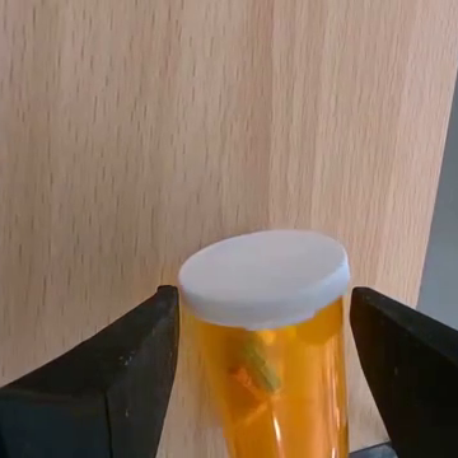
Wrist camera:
Sideways adjustment for the small orange bottle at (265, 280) (millimeters)? A rough figure will do.
left 2 millimetres
Estimate the vertical offset, in the end effector's frame, from the end-effector axis to the small orange bottle. I need it in millimeters. A rough figure will do.
up 5 millimetres
